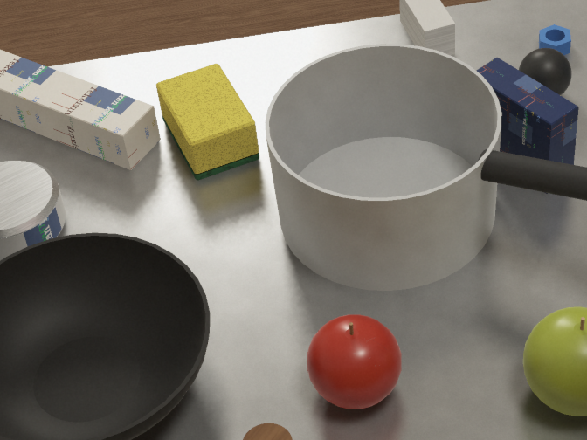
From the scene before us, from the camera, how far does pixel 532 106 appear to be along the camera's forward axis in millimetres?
1019

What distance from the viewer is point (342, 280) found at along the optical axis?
1.004 metres

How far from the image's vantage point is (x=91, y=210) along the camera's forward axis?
108.4 cm

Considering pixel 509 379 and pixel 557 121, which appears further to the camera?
pixel 557 121

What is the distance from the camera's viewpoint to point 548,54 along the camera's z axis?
1.105 metres

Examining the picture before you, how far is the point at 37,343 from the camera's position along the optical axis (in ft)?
3.229

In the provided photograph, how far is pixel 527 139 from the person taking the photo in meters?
1.037

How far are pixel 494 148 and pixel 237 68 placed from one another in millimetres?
309

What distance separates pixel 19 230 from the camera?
1.029 meters

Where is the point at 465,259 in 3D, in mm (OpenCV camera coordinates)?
(125, 29, 1006)

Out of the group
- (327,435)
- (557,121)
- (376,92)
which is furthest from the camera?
(376,92)

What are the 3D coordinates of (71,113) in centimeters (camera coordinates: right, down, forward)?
(-18.0, -8.6, 110.9)

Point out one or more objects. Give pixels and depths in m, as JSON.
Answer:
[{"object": "block", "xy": [428, 24], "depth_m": 1.160}, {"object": "can", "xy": [10, 208], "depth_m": 1.043}, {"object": "nut", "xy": [555, 38], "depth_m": 1.180}, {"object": "ball", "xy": [548, 69], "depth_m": 1.100}]

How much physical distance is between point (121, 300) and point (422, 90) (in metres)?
0.285

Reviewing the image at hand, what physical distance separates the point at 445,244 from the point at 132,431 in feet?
0.866

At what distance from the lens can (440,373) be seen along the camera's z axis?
3.096ft

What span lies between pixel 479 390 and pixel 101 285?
283 mm
